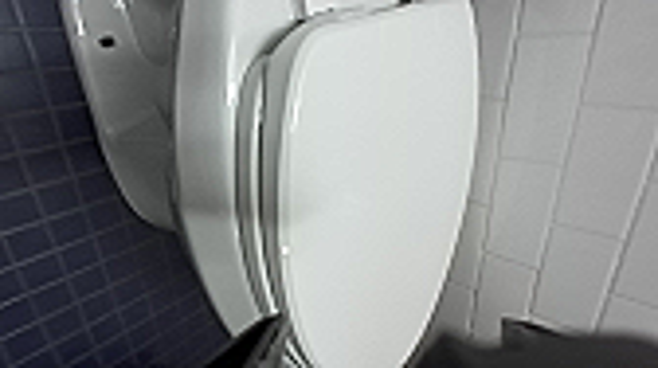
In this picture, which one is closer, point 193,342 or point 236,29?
point 236,29

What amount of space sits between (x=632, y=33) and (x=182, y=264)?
2.596 feet

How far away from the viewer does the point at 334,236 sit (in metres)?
0.291

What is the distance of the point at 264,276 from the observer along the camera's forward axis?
0.874 feet

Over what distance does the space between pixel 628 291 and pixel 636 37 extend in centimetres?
32.9

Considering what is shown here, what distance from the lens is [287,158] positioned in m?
0.234

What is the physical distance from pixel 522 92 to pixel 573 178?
0.139 m

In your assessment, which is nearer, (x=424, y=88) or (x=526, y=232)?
(x=424, y=88)

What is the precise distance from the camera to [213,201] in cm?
25.5

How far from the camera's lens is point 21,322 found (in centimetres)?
52.7

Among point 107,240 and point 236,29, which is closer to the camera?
point 236,29

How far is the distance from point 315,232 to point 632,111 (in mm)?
437

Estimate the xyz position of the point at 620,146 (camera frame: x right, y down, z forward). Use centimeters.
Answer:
(37.8, -6.0, 44.4)

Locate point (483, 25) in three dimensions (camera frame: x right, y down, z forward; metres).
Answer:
(0.227, -0.240, 0.497)

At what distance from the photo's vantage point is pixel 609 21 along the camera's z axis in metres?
0.418

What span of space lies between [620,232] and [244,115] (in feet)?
1.706

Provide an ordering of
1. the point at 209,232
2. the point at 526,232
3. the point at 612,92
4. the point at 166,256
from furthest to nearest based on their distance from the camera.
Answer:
the point at 166,256 → the point at 526,232 → the point at 612,92 → the point at 209,232

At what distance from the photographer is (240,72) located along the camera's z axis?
23.0cm

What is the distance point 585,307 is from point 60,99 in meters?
0.834

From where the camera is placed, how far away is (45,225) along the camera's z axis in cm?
52.6

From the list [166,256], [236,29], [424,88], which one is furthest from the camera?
[166,256]

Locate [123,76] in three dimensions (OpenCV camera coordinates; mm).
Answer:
(-310, -181, 540)

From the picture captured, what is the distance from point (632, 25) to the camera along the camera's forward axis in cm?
40.7
